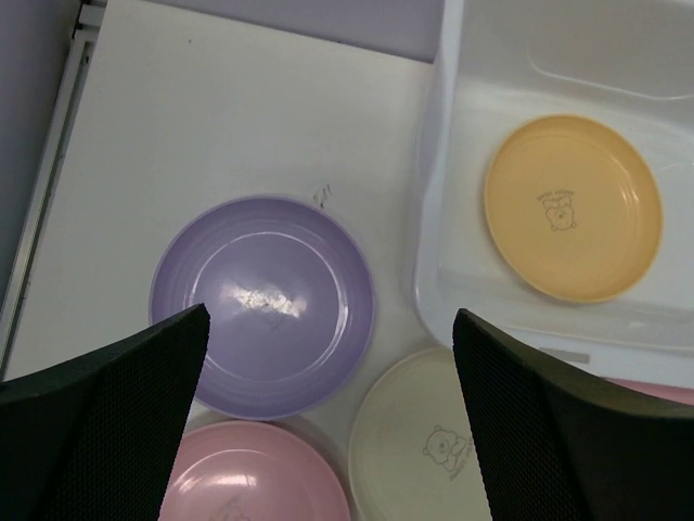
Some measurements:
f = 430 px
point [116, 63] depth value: 42.4cm
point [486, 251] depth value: 43.7cm
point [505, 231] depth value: 43.7cm
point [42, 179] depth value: 41.2cm
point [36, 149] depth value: 42.6cm
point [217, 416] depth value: 38.3cm
